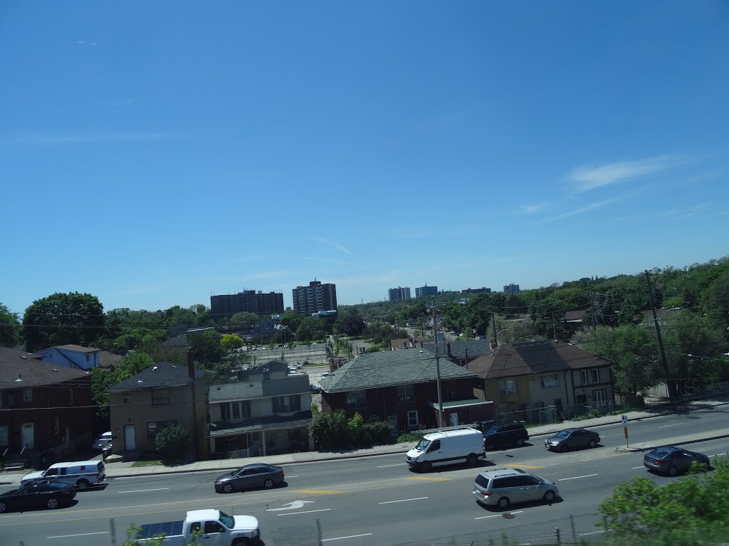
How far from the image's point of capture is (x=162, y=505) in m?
23.3

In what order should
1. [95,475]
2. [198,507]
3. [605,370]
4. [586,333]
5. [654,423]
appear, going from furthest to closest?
[586,333] > [605,370] > [654,423] > [95,475] > [198,507]

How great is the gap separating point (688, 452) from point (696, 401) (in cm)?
2655

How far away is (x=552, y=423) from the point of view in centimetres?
4122

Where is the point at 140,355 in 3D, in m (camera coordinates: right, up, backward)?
(-25.18, -9.25, -52.94)

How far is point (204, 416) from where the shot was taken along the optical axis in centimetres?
3875

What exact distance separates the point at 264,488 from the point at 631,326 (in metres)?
43.2

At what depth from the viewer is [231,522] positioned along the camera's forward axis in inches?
681

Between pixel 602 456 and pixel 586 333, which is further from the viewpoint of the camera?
pixel 586 333

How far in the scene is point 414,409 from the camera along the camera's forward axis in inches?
1587

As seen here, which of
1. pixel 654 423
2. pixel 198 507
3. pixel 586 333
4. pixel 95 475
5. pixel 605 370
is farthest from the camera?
pixel 586 333

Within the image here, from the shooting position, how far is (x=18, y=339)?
246 ft

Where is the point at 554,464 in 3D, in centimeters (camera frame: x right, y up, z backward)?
(1104, -1113, -2730)

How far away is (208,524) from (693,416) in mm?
39933

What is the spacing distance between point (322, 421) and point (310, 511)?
14.5 m

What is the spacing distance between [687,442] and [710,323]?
2761cm

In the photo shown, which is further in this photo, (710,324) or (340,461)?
(710,324)

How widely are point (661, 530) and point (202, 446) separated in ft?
116

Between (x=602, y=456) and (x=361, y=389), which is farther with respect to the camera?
(x=361, y=389)

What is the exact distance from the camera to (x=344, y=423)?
118 ft

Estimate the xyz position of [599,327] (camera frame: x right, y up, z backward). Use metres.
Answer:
(25.17, -5.83, -50.34)

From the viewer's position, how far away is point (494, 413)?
4175 cm

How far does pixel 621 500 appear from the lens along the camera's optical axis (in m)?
10.4
